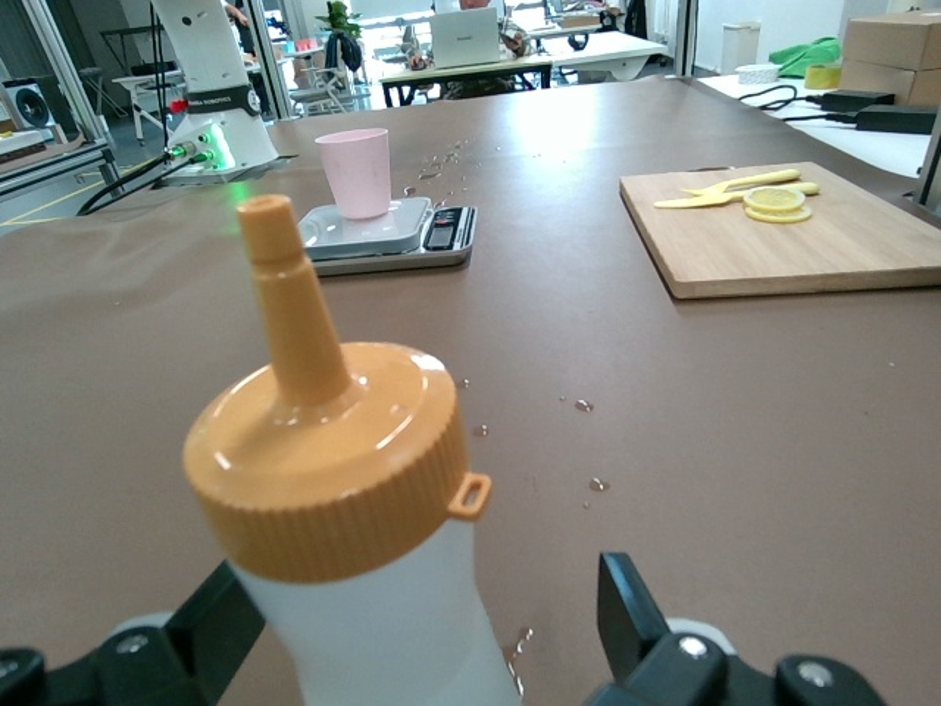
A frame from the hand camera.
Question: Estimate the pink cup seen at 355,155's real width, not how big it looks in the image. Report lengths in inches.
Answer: Around 2.6 in across.

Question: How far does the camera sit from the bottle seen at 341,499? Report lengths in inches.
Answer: The depth is 3.6 in.

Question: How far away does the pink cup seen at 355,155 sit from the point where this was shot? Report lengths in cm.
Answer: 57.4 cm.

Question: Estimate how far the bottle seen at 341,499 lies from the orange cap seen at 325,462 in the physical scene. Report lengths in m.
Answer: Roughly 0.007 m in a straight line.

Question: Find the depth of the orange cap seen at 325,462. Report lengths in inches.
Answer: Roughly 3.7 in.

